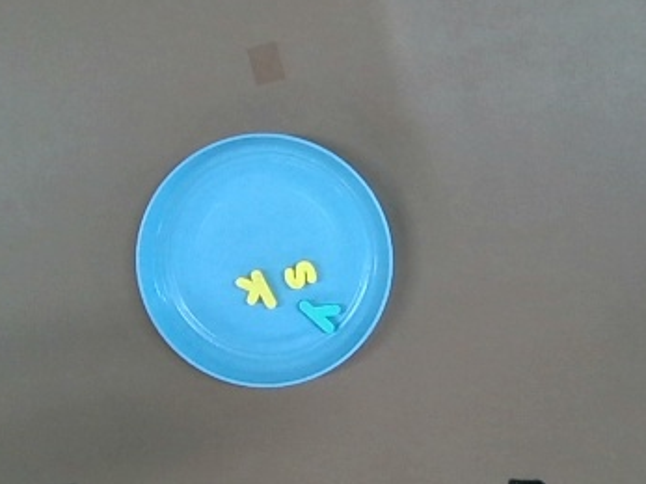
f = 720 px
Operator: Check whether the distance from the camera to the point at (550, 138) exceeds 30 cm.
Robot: yep
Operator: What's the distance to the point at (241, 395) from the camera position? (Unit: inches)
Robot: 23.4 in
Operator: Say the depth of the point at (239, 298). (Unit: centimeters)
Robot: 57.9 cm
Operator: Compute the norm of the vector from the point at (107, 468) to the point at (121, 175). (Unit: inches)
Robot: 9.5 in
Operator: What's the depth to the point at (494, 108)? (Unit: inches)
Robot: 22.2 in
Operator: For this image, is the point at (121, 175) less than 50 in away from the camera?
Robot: yep
